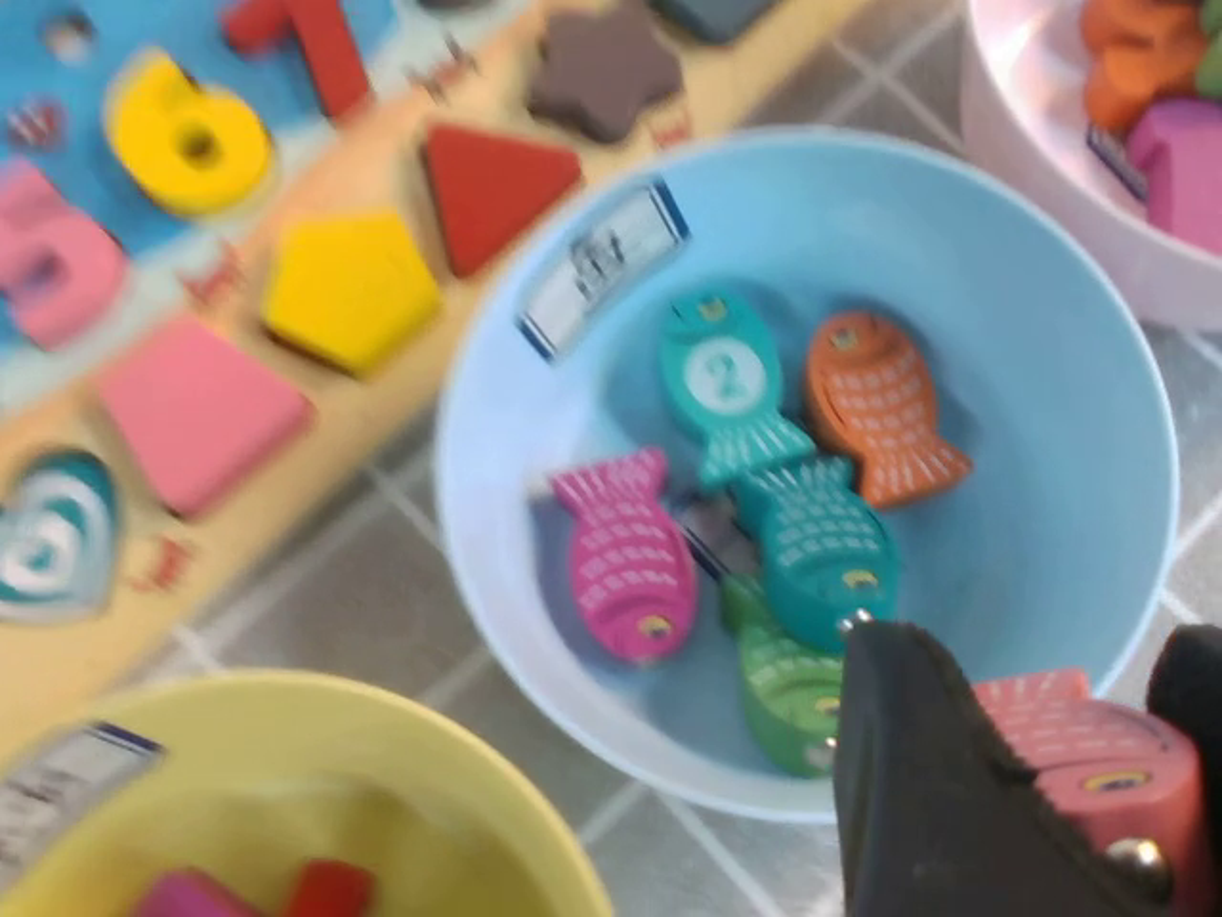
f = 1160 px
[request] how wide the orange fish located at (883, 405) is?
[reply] approx. 2.6 cm
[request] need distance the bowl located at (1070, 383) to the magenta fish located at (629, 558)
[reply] approx. 8.7 cm
